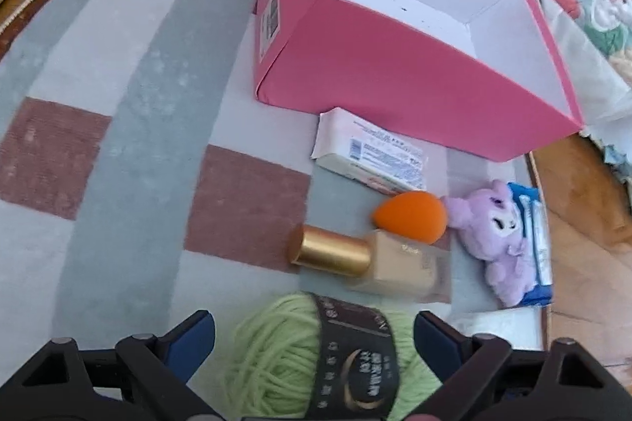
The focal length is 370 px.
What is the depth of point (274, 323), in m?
0.150
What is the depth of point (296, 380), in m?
0.140
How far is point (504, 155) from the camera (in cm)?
33.7
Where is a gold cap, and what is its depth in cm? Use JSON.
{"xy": [314, 247], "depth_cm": 20.9}
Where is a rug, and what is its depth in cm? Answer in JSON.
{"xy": [126, 191], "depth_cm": 19.3}
